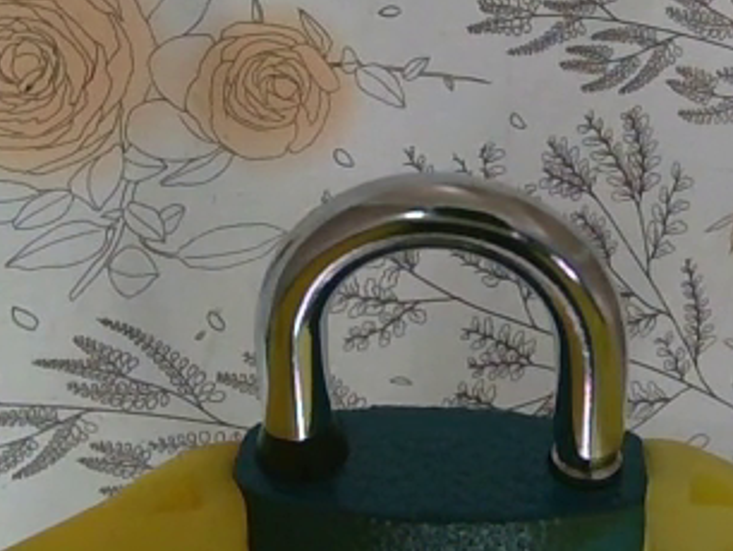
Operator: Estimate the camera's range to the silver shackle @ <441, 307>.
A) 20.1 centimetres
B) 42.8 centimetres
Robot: A
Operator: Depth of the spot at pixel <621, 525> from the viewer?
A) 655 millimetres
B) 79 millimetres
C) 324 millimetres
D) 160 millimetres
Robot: B
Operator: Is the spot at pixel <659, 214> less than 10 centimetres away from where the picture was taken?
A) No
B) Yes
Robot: A
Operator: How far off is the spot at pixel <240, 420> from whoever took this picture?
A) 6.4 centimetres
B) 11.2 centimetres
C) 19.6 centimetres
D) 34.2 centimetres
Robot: C
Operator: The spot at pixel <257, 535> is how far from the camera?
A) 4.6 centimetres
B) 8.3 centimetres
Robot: B
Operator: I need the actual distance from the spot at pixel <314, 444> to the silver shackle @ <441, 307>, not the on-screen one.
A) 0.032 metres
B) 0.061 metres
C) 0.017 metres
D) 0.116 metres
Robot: D
